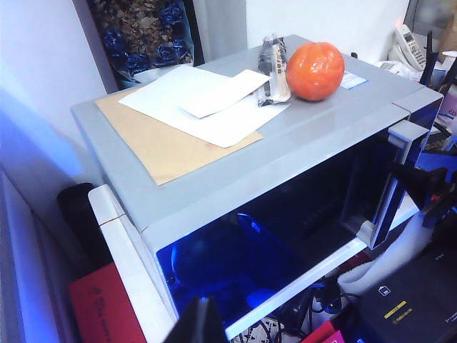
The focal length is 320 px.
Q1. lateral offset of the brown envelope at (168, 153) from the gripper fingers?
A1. 72 mm left

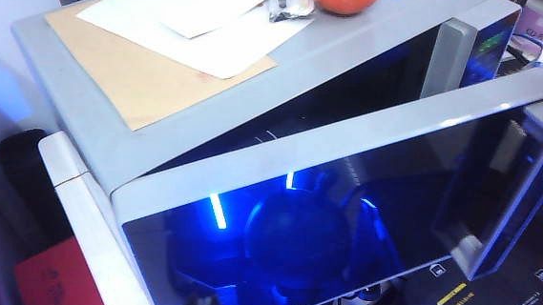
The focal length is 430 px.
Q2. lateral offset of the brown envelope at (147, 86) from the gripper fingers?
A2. 79 mm left

